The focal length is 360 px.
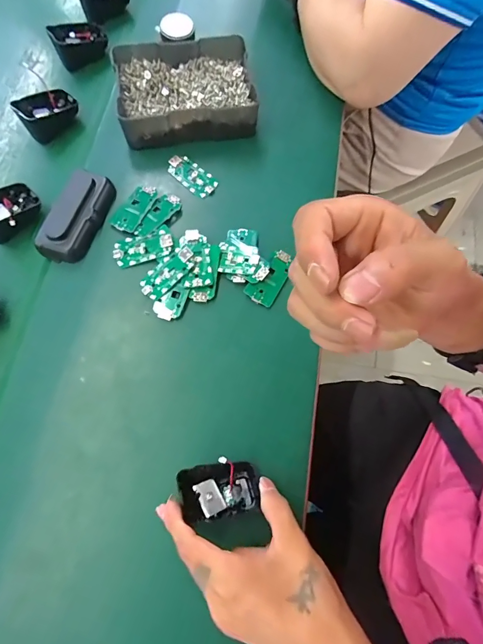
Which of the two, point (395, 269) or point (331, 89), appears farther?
point (331, 89)

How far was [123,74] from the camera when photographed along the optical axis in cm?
44.5

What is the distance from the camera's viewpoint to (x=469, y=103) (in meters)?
0.54

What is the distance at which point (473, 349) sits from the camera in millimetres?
284

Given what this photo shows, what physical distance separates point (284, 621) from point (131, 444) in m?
0.19

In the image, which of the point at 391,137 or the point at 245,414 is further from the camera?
the point at 391,137

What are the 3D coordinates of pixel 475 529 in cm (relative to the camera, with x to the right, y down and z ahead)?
(24.4, 21.7, 38.0)

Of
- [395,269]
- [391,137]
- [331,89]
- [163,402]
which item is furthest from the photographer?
[391,137]

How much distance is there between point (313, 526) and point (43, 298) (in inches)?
16.06

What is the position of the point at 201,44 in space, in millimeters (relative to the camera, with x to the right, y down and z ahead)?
(-50, -342, 449)

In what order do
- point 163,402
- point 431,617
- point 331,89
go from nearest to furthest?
point 163,402 → point 431,617 → point 331,89

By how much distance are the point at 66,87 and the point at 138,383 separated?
421 mm

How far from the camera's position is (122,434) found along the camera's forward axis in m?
0.34

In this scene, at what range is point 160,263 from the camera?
0.39 m

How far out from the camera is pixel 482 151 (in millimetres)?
736

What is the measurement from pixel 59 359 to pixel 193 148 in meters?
0.29

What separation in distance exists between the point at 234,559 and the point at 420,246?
0.23 metres

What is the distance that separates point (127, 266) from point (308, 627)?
1.121 ft

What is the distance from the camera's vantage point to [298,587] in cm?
24.4

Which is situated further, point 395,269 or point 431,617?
point 431,617

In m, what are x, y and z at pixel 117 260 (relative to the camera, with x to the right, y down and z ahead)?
(-0.134, -0.066, 0.391)

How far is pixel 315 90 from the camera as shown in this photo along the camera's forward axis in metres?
0.49

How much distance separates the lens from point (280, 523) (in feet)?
0.91
